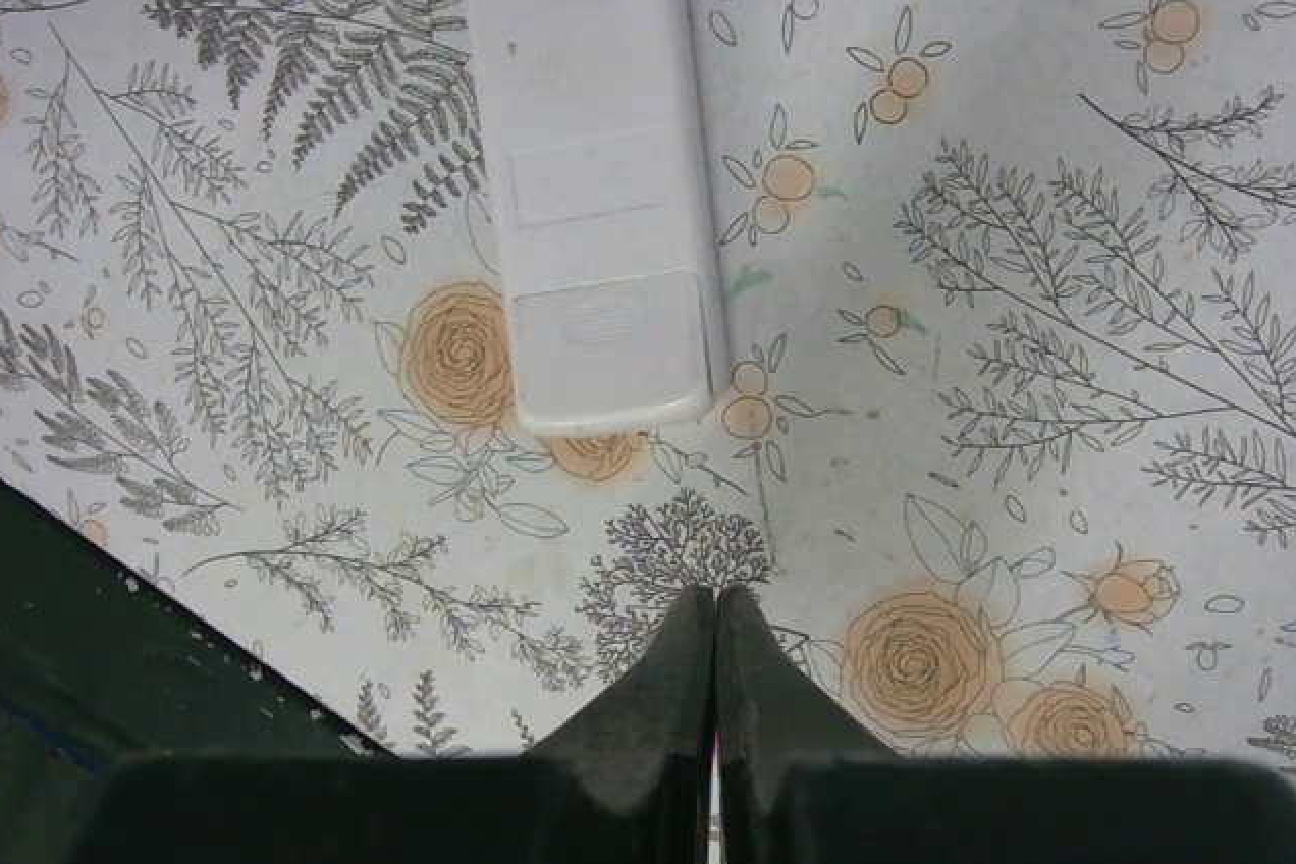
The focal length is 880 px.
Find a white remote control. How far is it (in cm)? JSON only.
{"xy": [583, 64], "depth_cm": 21.0}
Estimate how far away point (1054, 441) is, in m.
0.216
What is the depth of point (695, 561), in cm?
23.7
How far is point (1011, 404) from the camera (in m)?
0.217
